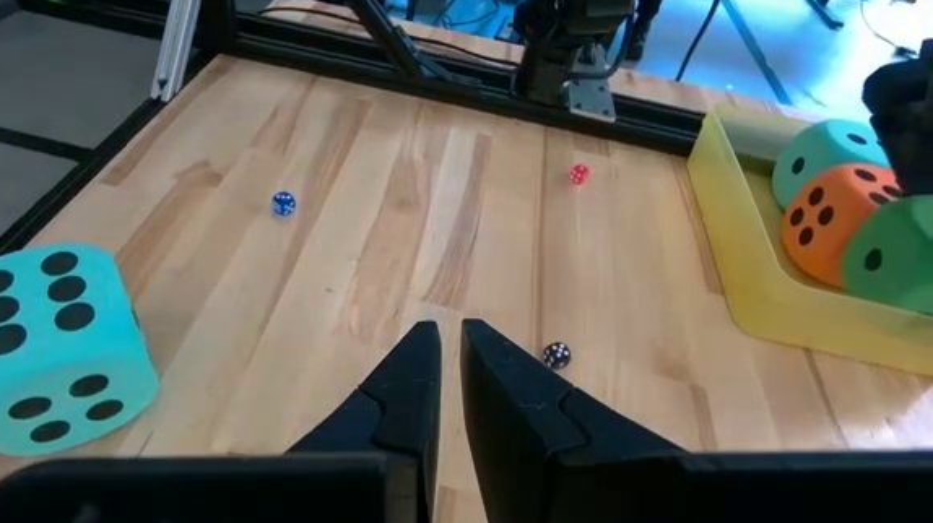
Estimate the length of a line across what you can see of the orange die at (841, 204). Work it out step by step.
Actual size ≈ 9.9 cm
Edge pixels: (801, 267), (868, 164)
Apparent size = √((868 − 801)² + (267 − 164)²) = 123 px
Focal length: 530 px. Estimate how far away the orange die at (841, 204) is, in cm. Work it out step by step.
Depth = focal length × actual size ÷ apparent size = 530 × 9.9 ÷ 123 = 42.7 cm
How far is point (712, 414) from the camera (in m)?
0.354
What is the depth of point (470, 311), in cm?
38.8
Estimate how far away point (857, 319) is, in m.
0.367
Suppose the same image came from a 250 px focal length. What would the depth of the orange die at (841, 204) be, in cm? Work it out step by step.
Depth = focal length × actual size ÷ apparent size = 250 × 9.9 ÷ 123 = 20.1 cm
